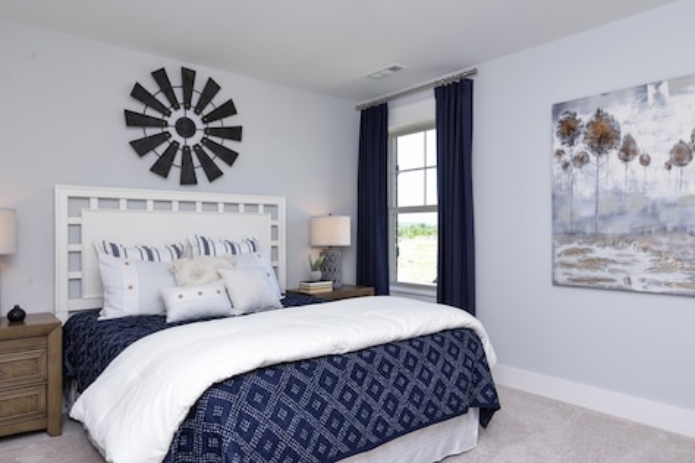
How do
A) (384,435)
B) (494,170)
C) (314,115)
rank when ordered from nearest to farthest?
(384,435) < (494,170) < (314,115)

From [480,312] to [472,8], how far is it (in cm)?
222

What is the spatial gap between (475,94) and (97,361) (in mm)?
3201

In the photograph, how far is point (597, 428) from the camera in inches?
110

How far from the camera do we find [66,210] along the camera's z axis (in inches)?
131

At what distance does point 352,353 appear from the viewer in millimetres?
2108

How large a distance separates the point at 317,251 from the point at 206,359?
9.62 feet

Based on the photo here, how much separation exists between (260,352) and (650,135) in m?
2.61

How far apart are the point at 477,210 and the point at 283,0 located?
6.87 ft

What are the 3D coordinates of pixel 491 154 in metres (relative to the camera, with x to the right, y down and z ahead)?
(1.14, -0.60, 3.79)

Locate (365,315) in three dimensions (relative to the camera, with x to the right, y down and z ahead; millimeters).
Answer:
(94, 419, 2390)

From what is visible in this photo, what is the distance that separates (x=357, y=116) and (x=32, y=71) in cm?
274

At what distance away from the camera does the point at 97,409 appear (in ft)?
6.25

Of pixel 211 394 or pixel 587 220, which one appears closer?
pixel 211 394

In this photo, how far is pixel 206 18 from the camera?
309 centimetres

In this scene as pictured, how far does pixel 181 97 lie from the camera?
152 inches

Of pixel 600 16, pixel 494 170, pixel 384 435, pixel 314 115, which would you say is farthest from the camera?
pixel 314 115

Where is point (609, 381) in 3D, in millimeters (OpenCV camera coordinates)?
(1710, 981, 3068)

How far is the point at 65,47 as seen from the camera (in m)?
3.37

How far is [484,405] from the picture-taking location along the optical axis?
249 cm

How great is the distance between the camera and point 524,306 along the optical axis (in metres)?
3.56

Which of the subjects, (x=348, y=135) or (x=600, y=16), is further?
(x=348, y=135)

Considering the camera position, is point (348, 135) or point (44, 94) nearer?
point (44, 94)
